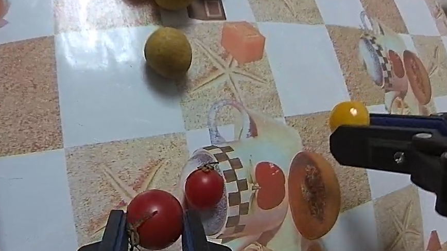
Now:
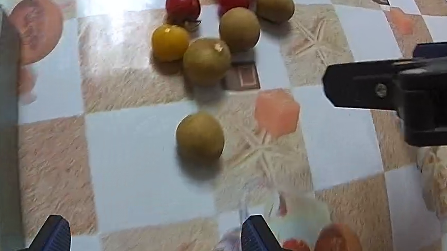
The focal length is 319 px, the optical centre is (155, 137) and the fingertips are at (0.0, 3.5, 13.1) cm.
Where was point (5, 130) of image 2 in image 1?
out of view
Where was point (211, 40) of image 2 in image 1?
out of view
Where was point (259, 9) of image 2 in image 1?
out of view
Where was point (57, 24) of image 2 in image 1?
out of view
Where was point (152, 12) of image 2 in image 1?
out of view
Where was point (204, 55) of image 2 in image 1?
out of view
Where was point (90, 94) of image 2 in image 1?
[61, 17]
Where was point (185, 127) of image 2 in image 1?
[153, 39]
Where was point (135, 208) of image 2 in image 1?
[102, 122]
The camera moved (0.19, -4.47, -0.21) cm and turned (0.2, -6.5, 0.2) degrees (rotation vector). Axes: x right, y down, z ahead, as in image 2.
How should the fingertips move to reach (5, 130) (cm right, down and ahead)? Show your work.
Same point in image 1: out of view, so can't triangulate
Depth by eye ≈ 15.4 cm
Right of the camera ≈ -7.9 cm
Down from the camera ≈ -0.4 cm
Offset = (right, down, depth) - fingertips = (-7.9, -0.4, 15.4) - (0.0, 3.5, 13.1) = (-7.9, -3.9, 2.3) cm
Between the fingers? no
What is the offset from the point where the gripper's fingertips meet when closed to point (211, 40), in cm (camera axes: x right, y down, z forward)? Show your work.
Same point in image 1: out of view, so can't triangulate
Depth by eye ≈ 16.6 cm
Right of the camera ≈ 3.1 cm
Down from the camera ≈ -5.3 cm
Offset = (right, down, depth) - fingertips = (3.1, -5.3, 16.6) - (0.0, 3.5, 13.1) = (3.1, -8.8, 3.5) cm
Between the fingers? no
